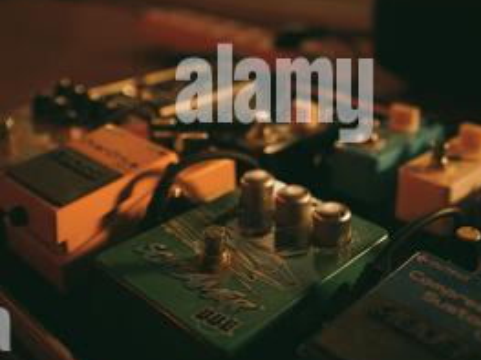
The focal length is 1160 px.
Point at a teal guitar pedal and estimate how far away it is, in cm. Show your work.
Location: (383, 154)
Endpoints: (337, 192), (427, 119)
Size in pixels = √((427 − 337)² + (192 − 119)²) = 116 px
Actual size ≈ 7.2 cm
Distance = focal length × actual size ÷ size in pixels = 1160 × 7.2 ÷ 116 = 72.0 cm
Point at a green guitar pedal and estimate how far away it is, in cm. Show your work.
Location: (227, 291)
Endpoints: (110, 353), (366, 222)
Size in pixels = √((366 − 110)² + (353 − 222)²) = 288 px
Actual size ≈ 14.4 cm
Distance = focal length × actual size ÷ size in pixels = 1160 × 14.4 ÷ 288 = 58.0 cm
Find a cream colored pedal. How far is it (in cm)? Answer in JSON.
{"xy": [454, 170], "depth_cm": 69.1}
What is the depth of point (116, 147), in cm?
69.5
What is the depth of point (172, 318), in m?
0.56
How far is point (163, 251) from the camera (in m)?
0.60
